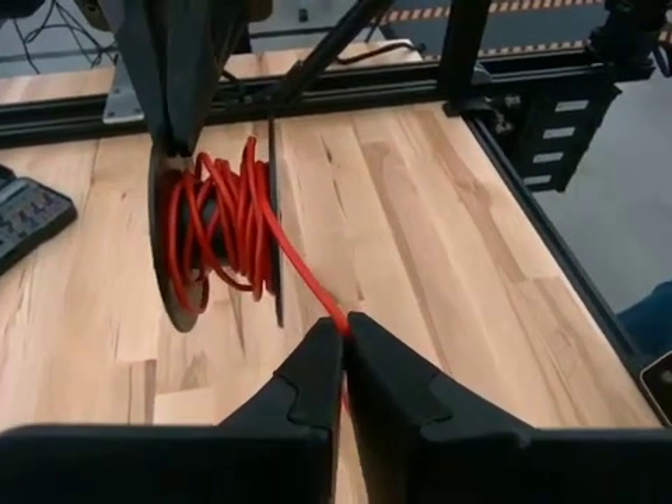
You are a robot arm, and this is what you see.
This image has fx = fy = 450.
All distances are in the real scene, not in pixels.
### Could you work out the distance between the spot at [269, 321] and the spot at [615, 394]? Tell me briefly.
27.9 centimeters or so.

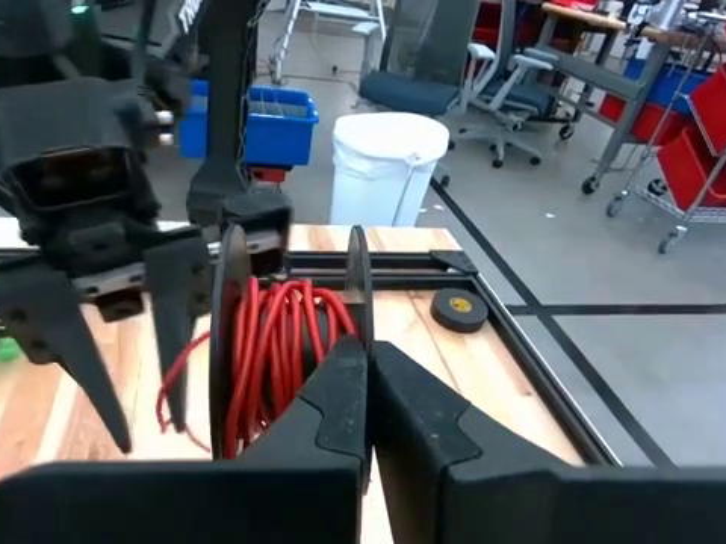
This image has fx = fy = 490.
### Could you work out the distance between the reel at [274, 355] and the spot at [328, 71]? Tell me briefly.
508.6 centimeters or so.

